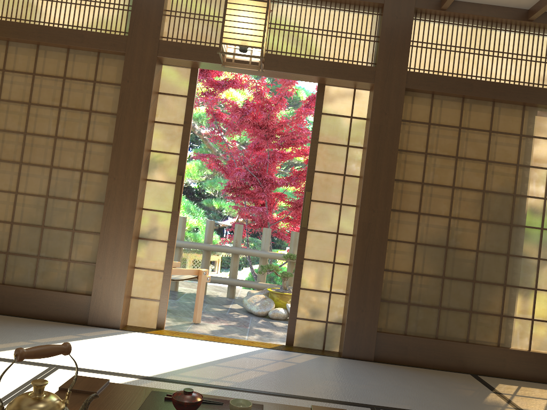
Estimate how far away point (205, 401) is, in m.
1.624
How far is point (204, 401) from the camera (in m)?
1.642
